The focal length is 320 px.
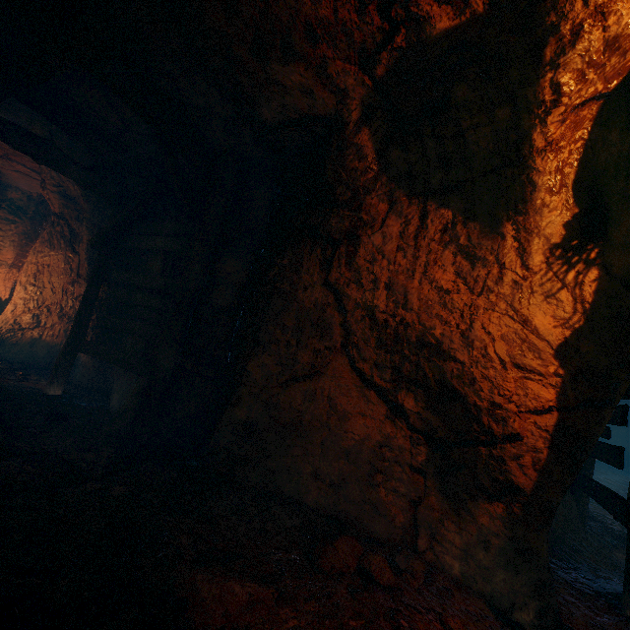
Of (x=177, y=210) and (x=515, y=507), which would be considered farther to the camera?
(x=177, y=210)

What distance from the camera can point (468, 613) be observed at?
2.59m

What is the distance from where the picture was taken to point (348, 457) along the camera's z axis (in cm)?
353

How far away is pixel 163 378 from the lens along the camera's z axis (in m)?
4.26

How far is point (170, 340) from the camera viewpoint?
4336 mm

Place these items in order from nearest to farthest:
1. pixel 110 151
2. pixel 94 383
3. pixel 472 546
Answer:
pixel 472 546 → pixel 110 151 → pixel 94 383

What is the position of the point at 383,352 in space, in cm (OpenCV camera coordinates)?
(78, 43, 357)

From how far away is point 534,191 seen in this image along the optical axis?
284cm

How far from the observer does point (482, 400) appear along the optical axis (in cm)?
291

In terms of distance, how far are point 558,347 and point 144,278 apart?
5751mm

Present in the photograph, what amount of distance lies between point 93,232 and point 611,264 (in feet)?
27.2

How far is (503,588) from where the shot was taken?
2793 millimetres

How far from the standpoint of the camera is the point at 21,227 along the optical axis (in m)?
9.26

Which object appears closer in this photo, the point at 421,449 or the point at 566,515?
the point at 421,449

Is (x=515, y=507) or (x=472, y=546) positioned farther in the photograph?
(x=472, y=546)

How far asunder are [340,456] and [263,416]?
989mm

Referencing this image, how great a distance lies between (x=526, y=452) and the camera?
9.07ft

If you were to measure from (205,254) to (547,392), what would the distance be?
4.34 meters

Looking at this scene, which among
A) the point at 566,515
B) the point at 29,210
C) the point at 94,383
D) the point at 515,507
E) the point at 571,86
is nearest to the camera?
the point at 571,86

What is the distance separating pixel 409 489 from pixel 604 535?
174 inches

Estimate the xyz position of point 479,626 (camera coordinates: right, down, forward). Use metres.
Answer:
(1.30, 2.46, 2.49)

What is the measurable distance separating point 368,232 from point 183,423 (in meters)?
3.59

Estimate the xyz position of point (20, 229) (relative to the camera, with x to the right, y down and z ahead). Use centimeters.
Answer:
(-865, -250, 924)
